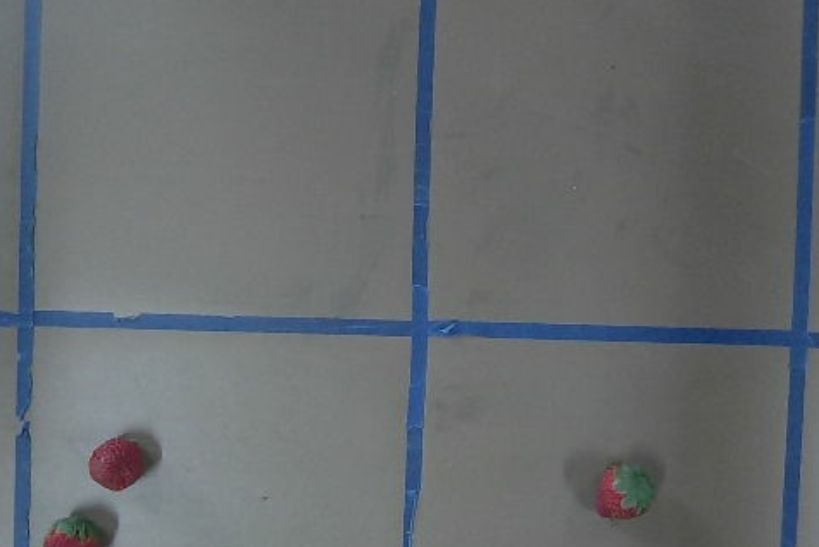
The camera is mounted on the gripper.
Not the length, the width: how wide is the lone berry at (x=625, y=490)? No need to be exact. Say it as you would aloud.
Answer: four centimetres
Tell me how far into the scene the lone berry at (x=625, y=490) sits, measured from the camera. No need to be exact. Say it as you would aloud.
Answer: forty-eight centimetres
